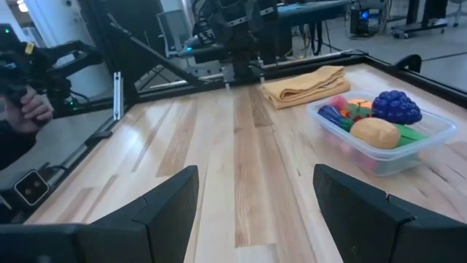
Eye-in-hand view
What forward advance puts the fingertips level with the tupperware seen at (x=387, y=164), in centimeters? Roughly 16.3 centimeters.
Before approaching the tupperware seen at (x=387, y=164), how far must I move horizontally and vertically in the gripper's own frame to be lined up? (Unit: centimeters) Go 17.8 centimeters right and 8.3 centimeters down.
